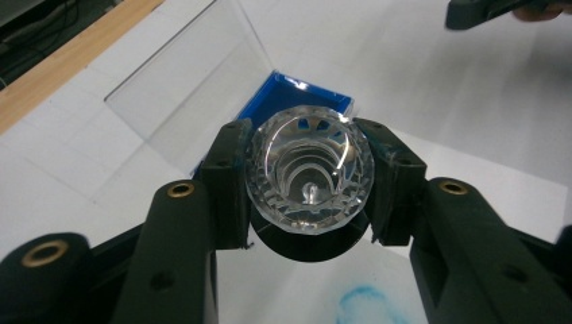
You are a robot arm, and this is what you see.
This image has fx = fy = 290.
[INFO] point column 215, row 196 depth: 8.2 cm
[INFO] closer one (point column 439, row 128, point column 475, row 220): point column 475, row 220
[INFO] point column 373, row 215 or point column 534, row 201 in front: point column 373, row 215
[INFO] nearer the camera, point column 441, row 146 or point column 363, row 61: point column 441, row 146
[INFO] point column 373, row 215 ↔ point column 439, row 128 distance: 20.2 cm
